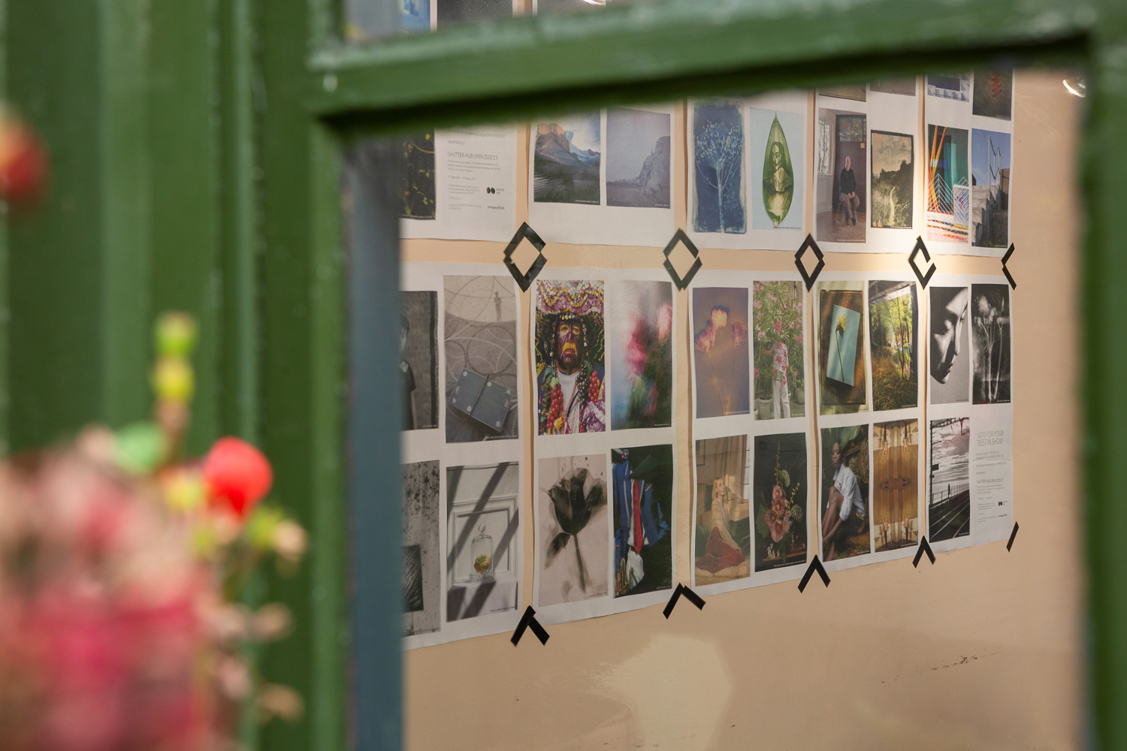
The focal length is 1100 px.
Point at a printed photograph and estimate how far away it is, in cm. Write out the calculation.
Position in the image: (421, 550)
Endpoints: (421, 462), (423, 633)
Apparent size = sqrt((423 - 421)^2 + (633 - 462)^2) = 171 px
Actual size ≈ 23.0 cm
Depth = focal length * actual size / apparent size = 1100 * 23.0 / 171 = 148.0 cm
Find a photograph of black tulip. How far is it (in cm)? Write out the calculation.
Position in the image: (572, 529)
Endpoints: (572, 601), (574, 456)
Apparent size = sqrt((574 - 572)^2 + (601 - 456)^2) = 145 px
Actual size ≈ 21.1 cm
Depth = focal length * actual size / apparent size = 1100 * 21.1 / 145 = 160.1 cm
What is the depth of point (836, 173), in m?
1.914
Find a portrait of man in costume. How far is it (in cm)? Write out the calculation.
Position in the image: (570, 357)
Endpoints: (568, 282), (572, 432)
Apparent size = sqrt((572 - 568)^2 + (432 - 282)^2) = 150 px
Actual size ≈ 21.9 cm
Depth = focal length * actual size / apparent size = 1100 * 21.9 / 150 = 160.6 cm
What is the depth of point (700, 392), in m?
1.745
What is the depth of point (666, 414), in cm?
170.6
